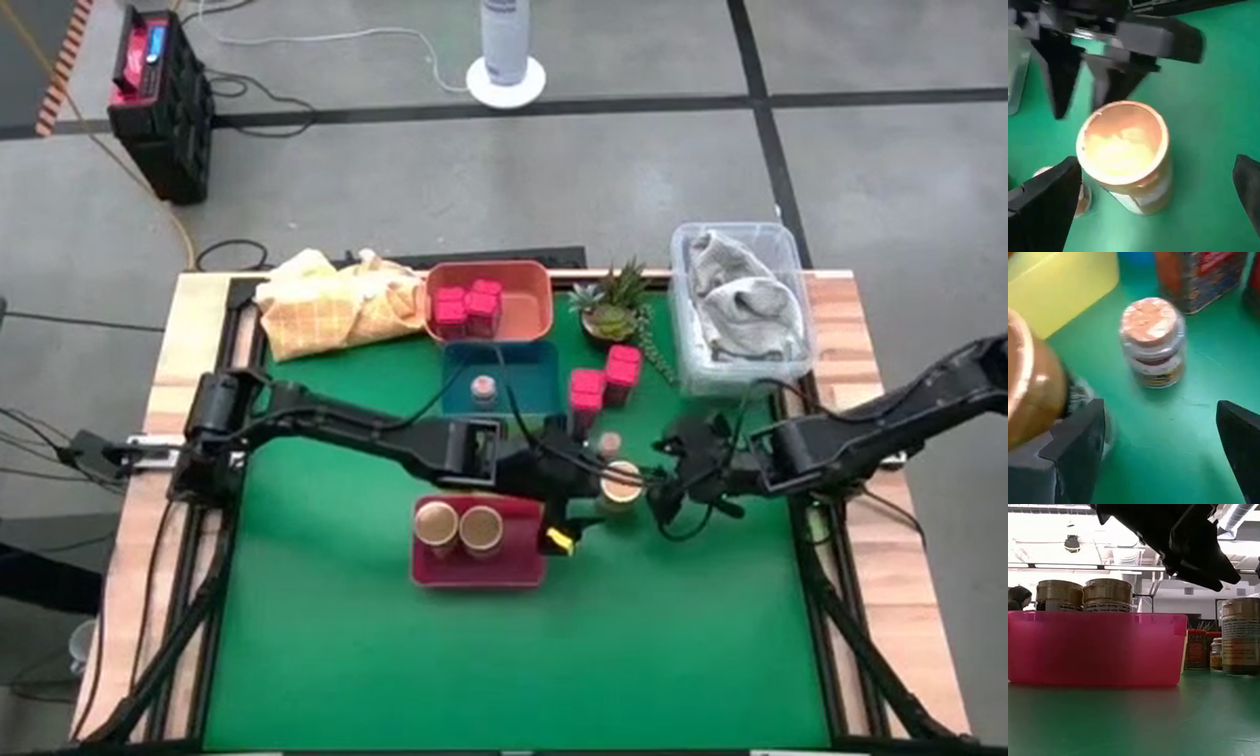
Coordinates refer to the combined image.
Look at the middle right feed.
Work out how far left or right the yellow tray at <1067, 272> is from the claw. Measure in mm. left 61 mm
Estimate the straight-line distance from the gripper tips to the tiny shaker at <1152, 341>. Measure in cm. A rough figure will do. about 4 cm
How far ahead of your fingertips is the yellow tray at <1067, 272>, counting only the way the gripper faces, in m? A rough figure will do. about 0.09 m
